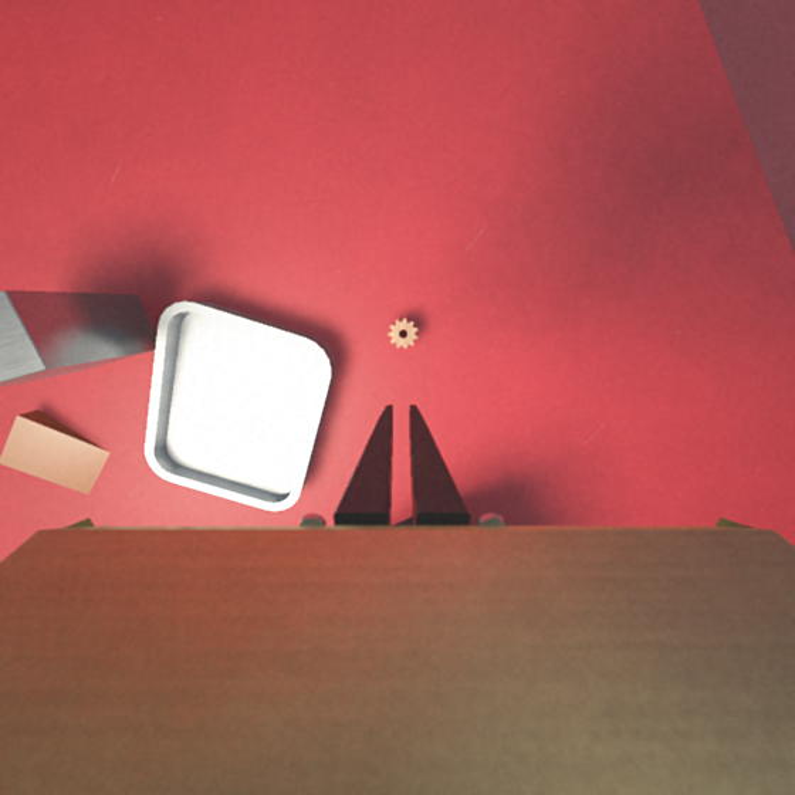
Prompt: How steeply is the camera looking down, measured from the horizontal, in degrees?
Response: approx. 74°

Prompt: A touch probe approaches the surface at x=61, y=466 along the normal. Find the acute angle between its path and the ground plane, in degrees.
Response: approx. 77°

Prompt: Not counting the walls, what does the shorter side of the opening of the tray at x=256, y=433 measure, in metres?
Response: approx. 0.106 m

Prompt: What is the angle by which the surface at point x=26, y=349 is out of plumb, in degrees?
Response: approx. 89°

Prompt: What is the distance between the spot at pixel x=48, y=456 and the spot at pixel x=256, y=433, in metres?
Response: approx. 0.170 m

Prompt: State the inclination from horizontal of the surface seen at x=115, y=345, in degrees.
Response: approx. 90°

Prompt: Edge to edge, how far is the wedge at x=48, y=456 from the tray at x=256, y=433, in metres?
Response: approx. 0.048 m

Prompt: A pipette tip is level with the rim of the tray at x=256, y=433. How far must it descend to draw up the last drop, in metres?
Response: approx. 0.014 m

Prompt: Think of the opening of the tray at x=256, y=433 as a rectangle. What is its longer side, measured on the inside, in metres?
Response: approx. 0.125 m

